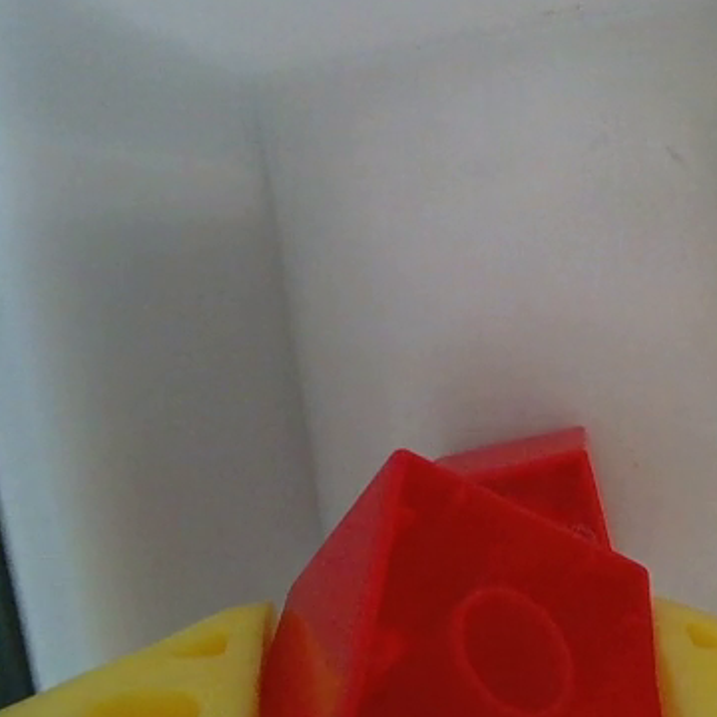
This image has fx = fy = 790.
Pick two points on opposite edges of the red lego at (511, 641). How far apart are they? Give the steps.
True span ≈ 3.8 cm
Edges: (273, 641), (652, 641)
Span in pixels = 652 - 273 = 379 px
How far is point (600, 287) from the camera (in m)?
0.153
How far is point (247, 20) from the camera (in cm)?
12.9
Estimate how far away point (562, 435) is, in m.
0.155
